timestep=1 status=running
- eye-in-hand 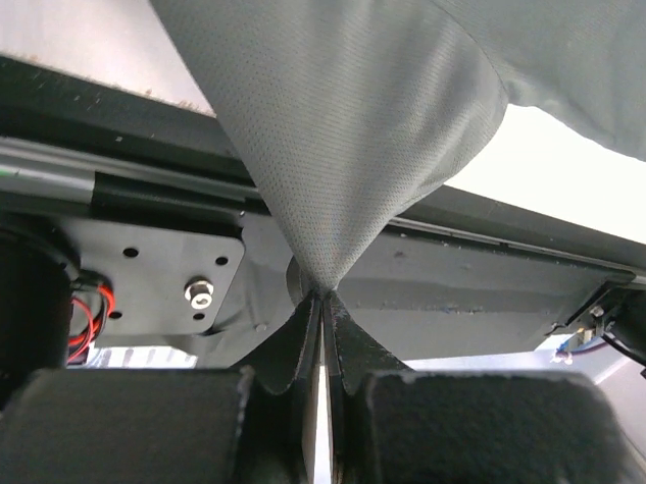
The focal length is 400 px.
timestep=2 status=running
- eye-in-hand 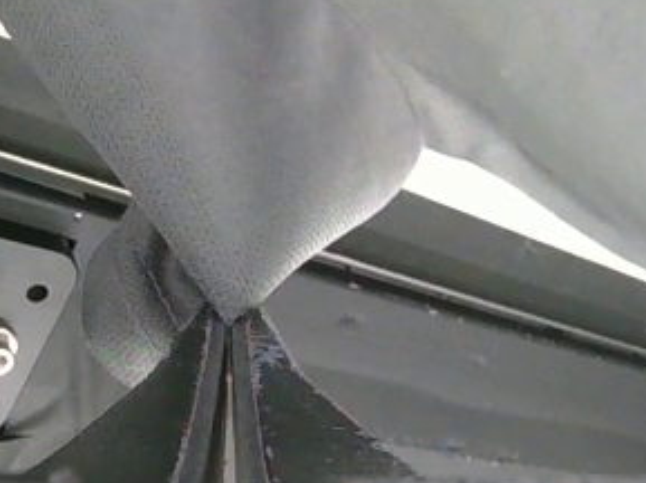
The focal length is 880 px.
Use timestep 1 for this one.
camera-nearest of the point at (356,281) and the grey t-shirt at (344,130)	the grey t-shirt at (344,130)
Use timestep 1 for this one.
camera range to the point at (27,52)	0.121 m
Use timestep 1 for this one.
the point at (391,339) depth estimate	0.321 m
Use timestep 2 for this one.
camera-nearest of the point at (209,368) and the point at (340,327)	the point at (209,368)
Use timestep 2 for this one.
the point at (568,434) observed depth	0.416 m
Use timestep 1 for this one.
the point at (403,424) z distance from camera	0.030 m
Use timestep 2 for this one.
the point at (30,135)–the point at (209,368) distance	0.158 m
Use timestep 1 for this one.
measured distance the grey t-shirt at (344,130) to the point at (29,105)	0.116 m
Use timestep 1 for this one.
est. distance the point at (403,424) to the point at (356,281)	0.227 m
